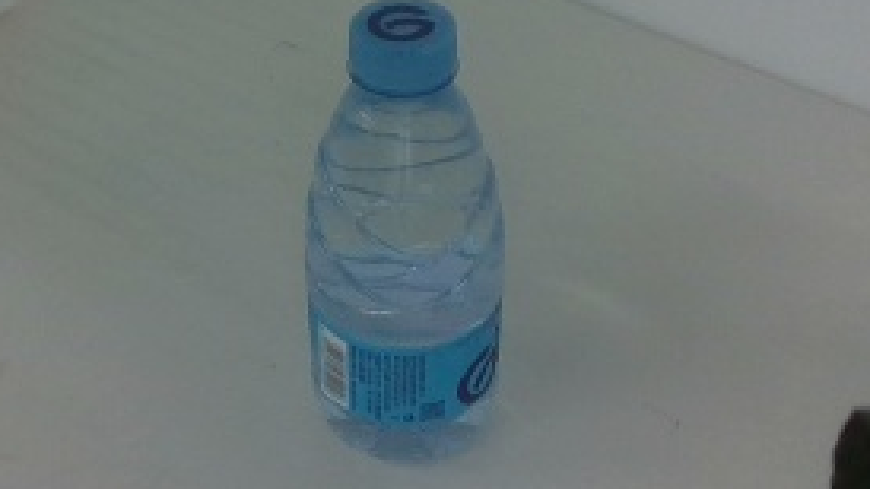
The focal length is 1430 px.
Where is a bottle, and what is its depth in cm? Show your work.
Position in the image: (401, 201)
Edge pixels: (309, 230), (503, 230)
Span in pixels = 503 - 309 = 194 px
Physical span ≈ 6.1 cm
Depth = focal length × physical span / span in pixels = 1430 × 6.1 / 194 = 45.0 cm
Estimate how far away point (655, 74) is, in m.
0.668
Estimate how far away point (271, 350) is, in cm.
53.7
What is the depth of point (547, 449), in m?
0.499
